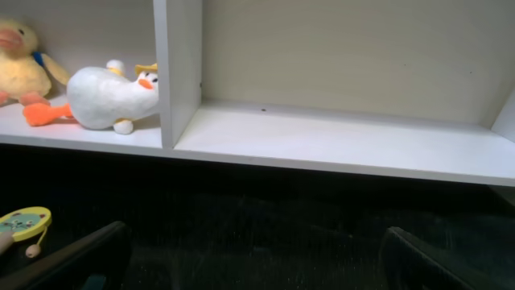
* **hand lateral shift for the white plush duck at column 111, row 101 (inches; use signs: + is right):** -6.7
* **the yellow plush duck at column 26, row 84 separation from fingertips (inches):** 16.9
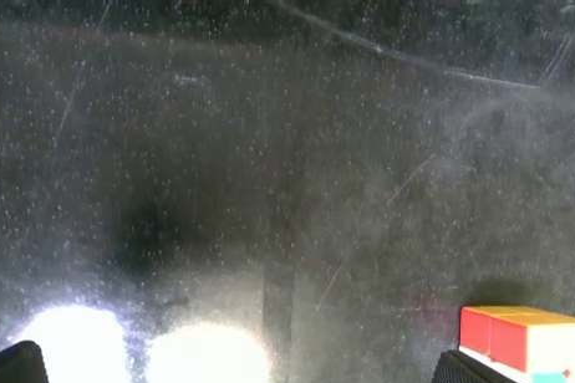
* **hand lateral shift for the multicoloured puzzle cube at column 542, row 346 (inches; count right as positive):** +6.3
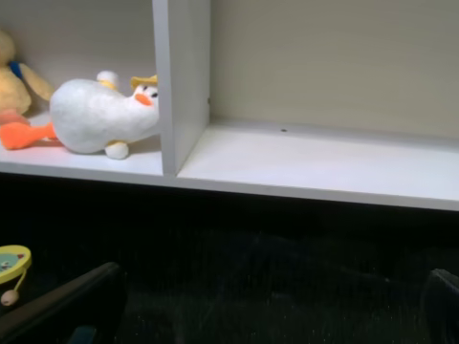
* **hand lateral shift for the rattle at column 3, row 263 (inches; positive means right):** -9.9
